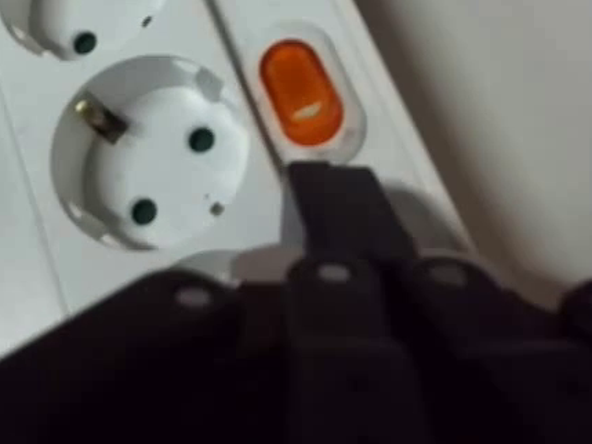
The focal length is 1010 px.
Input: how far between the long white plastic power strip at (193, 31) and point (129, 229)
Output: around 1.5 inches
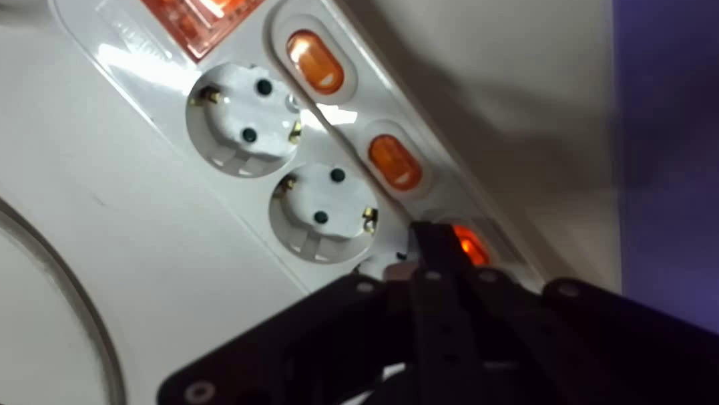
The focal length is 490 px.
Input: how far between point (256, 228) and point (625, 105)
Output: around 5.8 inches
